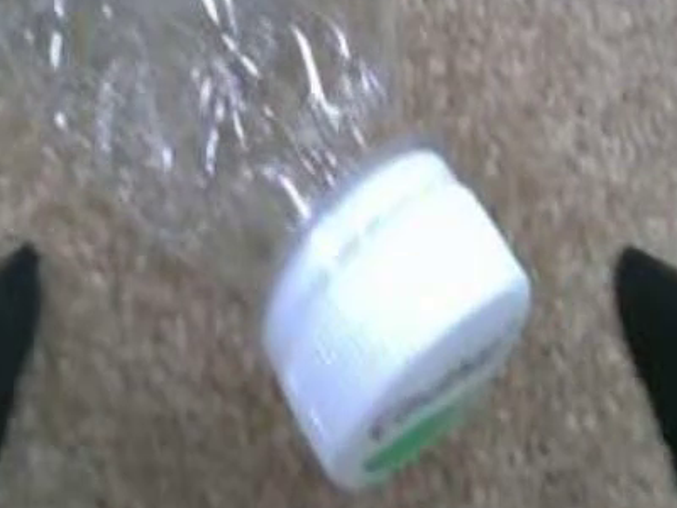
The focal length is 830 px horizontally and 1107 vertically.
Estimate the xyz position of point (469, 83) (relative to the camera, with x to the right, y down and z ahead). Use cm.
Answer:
(2.5, -2.6, 16.6)

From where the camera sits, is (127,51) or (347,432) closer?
(347,432)

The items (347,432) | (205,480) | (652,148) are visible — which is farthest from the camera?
(652,148)

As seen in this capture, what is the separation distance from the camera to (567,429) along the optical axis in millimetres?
141

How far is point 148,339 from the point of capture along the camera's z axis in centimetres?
11.7

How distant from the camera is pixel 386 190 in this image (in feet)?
0.303

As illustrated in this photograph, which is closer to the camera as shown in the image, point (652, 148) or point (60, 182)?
point (60, 182)

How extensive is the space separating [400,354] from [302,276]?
1.3cm

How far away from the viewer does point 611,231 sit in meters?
0.165

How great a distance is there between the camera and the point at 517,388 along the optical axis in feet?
0.460

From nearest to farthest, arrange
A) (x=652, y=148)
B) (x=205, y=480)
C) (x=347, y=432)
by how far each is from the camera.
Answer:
(x=347, y=432) < (x=205, y=480) < (x=652, y=148)

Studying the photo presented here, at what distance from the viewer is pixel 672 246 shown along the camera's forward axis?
0.170m

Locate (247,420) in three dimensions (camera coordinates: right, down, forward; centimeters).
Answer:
(-1.4, 1.8, 11.8)

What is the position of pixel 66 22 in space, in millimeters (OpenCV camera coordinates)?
(-42, -26, 119)

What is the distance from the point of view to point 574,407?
144 millimetres

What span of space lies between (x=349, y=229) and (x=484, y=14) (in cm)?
9.7

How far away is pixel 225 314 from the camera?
12.3 centimetres

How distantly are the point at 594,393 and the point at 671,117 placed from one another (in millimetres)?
64

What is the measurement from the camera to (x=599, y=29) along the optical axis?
0.623ft

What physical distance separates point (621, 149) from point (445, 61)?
1.62 inches

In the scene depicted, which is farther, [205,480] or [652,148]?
[652,148]

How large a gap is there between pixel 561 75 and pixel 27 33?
111 millimetres

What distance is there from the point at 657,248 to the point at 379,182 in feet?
0.312
